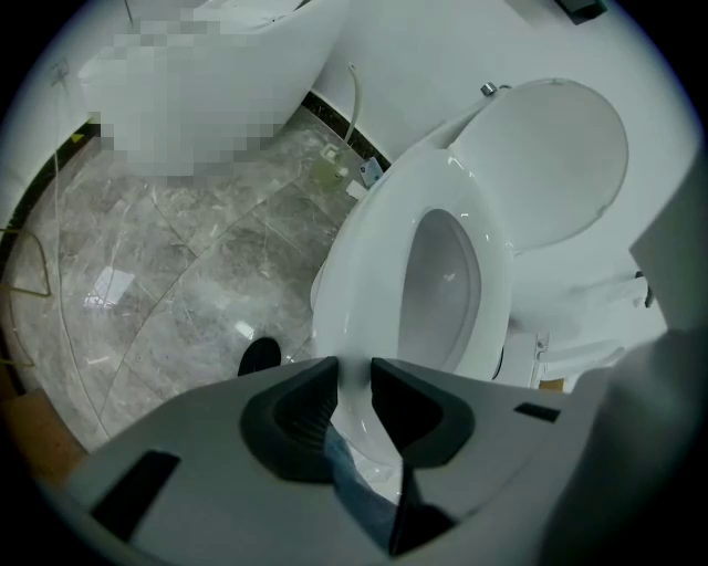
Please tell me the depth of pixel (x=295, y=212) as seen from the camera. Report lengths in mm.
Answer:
Approximately 526 millimetres
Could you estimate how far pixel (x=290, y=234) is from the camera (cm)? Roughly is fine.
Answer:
Approximately 51 centimetres
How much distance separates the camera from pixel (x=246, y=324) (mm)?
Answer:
Approximately 416 millimetres
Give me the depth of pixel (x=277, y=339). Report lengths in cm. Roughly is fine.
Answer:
Approximately 45 centimetres
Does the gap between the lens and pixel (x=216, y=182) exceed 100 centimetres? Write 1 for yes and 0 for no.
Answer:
0
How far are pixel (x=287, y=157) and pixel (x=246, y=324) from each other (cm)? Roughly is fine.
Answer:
Approximately 62 centimetres
